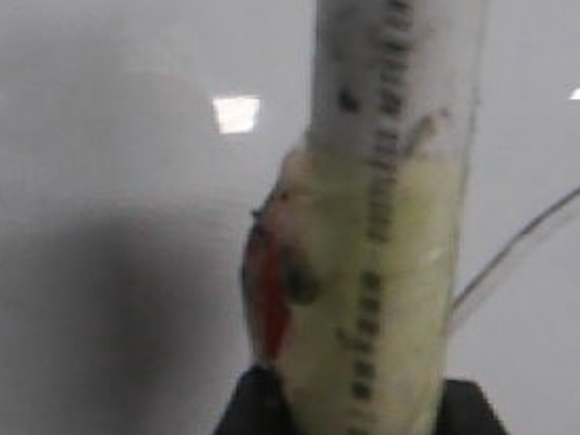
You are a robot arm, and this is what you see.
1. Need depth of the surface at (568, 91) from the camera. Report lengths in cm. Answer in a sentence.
The camera sees the surface at (568, 91) at a depth of 16.8 centimetres.
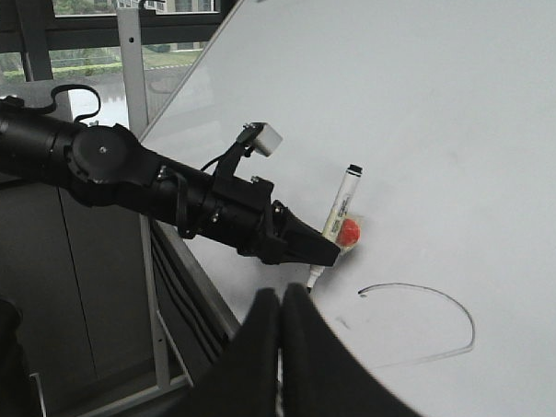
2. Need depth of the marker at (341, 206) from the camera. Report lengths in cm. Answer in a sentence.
The camera sees the marker at (341, 206) at a depth of 43.7 centimetres.
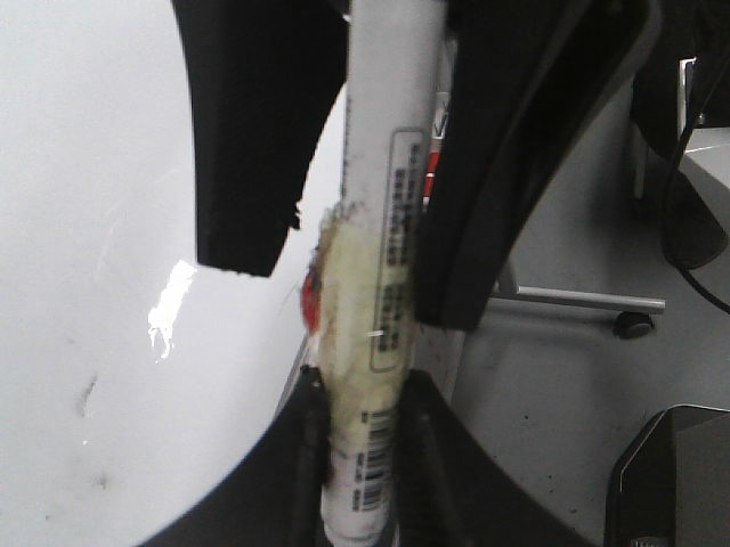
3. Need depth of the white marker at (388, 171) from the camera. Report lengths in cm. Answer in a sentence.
The camera sees the white marker at (388, 171) at a depth of 8.4 centimetres.
